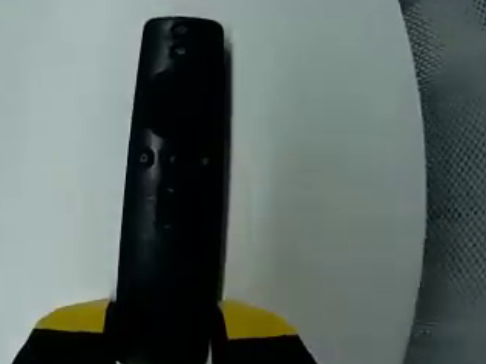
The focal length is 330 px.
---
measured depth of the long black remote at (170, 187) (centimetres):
11
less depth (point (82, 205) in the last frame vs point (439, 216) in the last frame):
point (82, 205) in the last frame
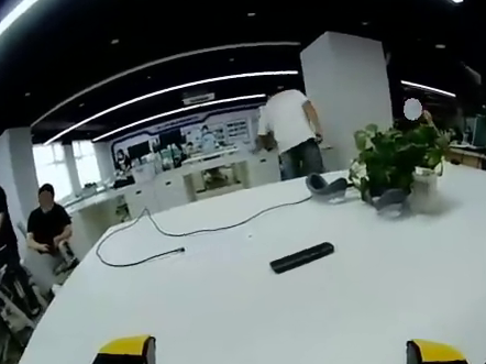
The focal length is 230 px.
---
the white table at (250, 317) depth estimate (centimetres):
33
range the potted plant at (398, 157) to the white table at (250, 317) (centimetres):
62
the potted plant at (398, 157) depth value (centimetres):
60
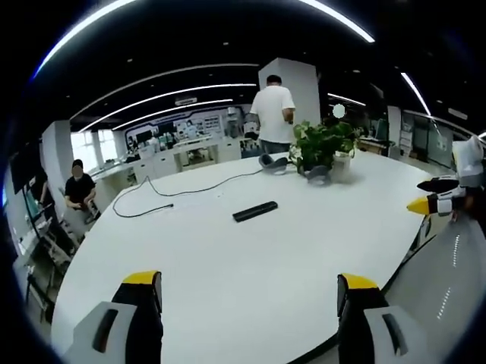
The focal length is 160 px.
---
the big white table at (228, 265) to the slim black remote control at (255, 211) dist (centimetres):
21
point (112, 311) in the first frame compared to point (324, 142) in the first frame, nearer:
point (112, 311) in the first frame
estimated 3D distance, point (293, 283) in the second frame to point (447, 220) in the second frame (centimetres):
49
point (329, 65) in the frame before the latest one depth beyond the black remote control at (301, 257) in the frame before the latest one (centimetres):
225
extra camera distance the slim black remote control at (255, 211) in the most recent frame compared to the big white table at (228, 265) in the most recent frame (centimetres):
17
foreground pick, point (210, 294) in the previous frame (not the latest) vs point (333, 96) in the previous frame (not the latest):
point (210, 294) in the previous frame (not the latest)
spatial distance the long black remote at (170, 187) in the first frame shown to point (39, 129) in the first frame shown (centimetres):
7
